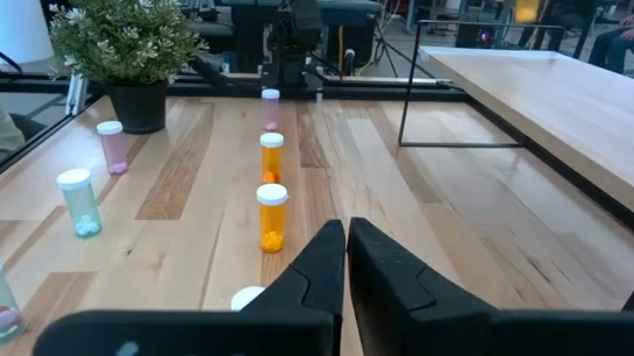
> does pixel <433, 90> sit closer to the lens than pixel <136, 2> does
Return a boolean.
false
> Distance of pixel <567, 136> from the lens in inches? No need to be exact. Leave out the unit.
10
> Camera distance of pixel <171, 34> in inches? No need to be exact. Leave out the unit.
20
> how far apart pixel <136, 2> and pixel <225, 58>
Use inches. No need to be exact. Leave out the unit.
27
